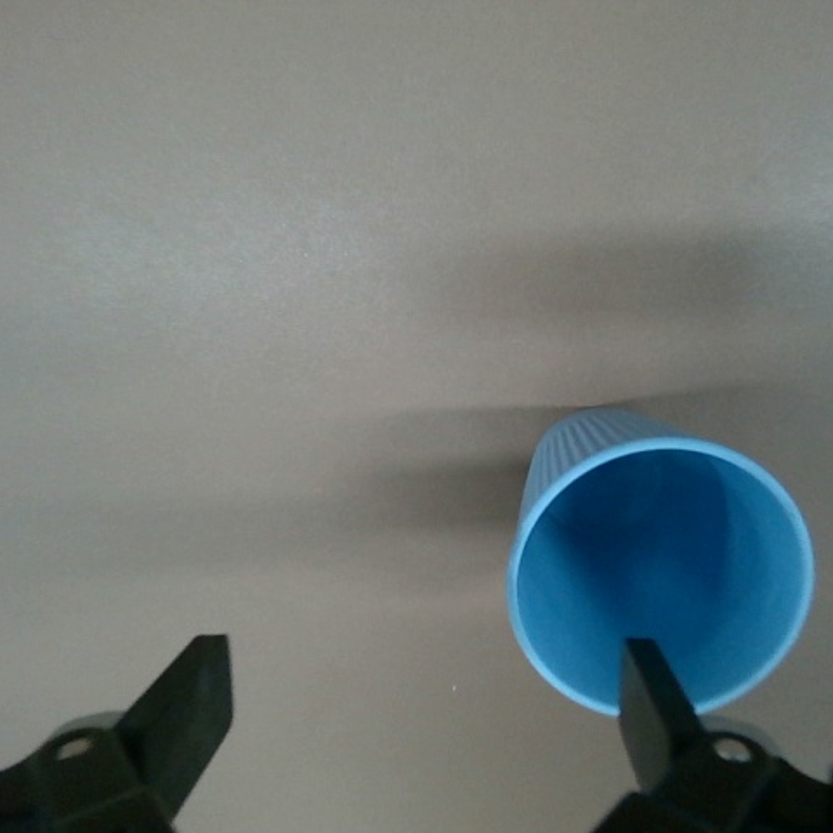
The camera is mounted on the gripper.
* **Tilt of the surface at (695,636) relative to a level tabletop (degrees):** 89°
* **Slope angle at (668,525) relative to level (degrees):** 79°
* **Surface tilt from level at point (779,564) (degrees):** 87°
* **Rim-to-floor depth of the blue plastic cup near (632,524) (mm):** 107 millimeters
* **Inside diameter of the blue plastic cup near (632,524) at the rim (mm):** 74 millimeters
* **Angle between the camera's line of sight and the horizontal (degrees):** 77°
